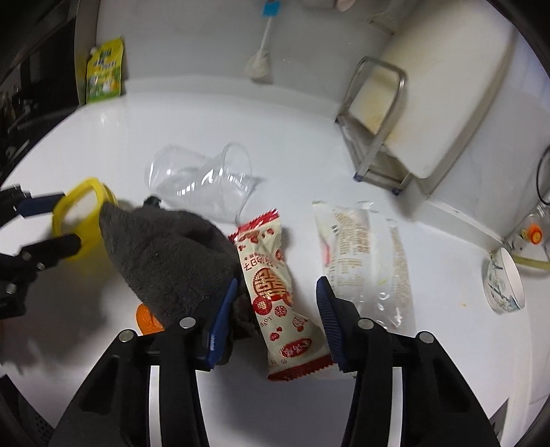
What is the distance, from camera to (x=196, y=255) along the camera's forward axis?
4.03 inches

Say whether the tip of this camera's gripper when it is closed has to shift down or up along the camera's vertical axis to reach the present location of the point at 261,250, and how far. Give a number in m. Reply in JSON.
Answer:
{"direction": "up", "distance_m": 0.026}

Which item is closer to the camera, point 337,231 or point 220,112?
point 337,231

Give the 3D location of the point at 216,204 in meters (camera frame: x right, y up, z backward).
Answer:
(-0.057, 0.030, -0.197)

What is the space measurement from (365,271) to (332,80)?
15.69 inches

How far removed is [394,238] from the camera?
16.1cm

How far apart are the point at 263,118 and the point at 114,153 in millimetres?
251

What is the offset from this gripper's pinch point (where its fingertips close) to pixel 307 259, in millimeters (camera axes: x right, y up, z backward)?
(26, 15, -53)

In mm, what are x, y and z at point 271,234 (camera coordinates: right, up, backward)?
(-3, 0, -152)

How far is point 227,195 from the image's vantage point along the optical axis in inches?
8.08

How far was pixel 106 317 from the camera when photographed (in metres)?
0.111

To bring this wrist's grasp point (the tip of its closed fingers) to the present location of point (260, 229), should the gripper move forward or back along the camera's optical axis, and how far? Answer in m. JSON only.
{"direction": "forward", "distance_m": 0.025}

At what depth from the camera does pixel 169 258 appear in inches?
3.73

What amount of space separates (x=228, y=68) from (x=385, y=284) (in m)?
0.468

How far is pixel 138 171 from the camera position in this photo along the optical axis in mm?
201

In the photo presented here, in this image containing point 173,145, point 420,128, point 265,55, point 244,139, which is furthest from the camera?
point 265,55

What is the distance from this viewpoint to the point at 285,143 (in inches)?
11.46

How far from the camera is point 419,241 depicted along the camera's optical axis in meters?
0.233

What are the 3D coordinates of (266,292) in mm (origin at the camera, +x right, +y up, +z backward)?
(-6, -33, -119)

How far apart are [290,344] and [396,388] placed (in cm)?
11.6

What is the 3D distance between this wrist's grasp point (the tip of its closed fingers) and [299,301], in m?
0.037

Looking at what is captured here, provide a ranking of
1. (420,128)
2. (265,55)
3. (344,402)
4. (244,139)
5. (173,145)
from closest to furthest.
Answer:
1. (344,402)
2. (420,128)
3. (173,145)
4. (244,139)
5. (265,55)

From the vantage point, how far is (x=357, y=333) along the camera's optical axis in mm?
70

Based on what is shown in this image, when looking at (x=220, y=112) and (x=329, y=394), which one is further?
(x=220, y=112)

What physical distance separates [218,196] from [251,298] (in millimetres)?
120

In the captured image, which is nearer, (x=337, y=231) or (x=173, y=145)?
(x=337, y=231)
